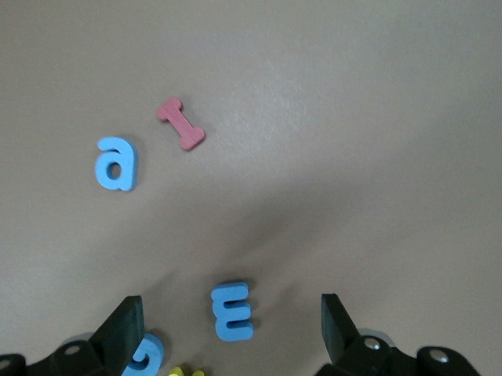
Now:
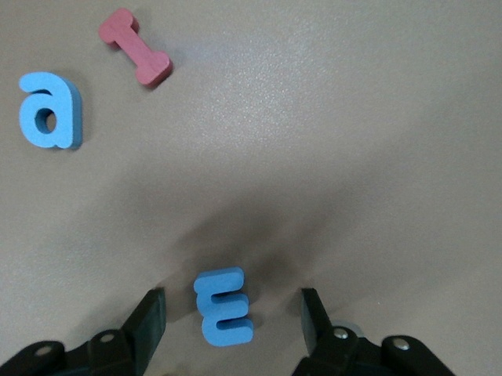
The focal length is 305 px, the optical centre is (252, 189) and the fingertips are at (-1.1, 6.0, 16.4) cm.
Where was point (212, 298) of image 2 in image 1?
[224, 304]
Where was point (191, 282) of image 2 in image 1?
[209, 291]
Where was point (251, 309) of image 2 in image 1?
[252, 313]
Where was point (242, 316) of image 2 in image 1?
[246, 319]
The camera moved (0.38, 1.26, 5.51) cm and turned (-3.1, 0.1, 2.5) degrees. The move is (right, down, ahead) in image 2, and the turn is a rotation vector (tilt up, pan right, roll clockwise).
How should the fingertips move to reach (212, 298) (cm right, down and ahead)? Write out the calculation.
Match in image 1: (224, 304)
Lens distortion: small
Without the rotation = (224, 304) rotated by (3.1, -0.1, -2.5) degrees = (229, 287)
Parallax in x = 229 - 212 = 17 px
Pixels from centre = 229 - 252 = -23 px
Depth = (focal length × move right - pixels from centre × move ahead) / parallax = (305 × 0.38 - (-23) × 5.51) / 17 = (115.9 - (-126.73)) / 17 = 242.63 / 17 = 14.3 cm
Right of the camera = (x - centre x) × depth / focal length = (212 - 252) × 14.3 / 305 = -1.9 cm
Down from the camera = (y - centre y) × depth / focal length = (298 - 189) × 14.3 / 305 = 5.1 cm
From the fingertips = (right, down, depth) - fingertips = (-1.9, 5.1, 14.3) - (-1.1, 6.0, 16.4) = (-0.8, -0.9, -2.1) cm
Between the fingers? maybe
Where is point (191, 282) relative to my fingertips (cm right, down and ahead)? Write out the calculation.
Match in image 1: (209, 291)
Lens distortion: small
Without the rotation = (209, 291) rotated by (3.1, -0.1, -2.5) degrees = (213, 275)
Parallax in x = 213 - 191 = 22 px
Pixels from centre = 213 - 252 = -39 px
Depth = (focal length × move right - pixels from centre × move ahead) / parallax = (305 × 0.38 - (-39) × 5.51) / 22 = (115.9 - (-214.89)) / 22 = 330.79 / 22 = 15.0 cm
Right of the camera = (x - centre x) × depth / focal length = (191 - 252) × 15.0 / 305 = -3.0 cm
Down from the camera = (y - centre y) × depth / focal length = (282 - 189) × 15.0 / 305 = 4.6 cm
From the fingertips = (right, down, depth) - fingertips = (-3.0, 4.6, 15.0) - (-1.1, 6.0, 16.4) = (-1.9, -1.4, -1.4) cm
Between the fingers? maybe
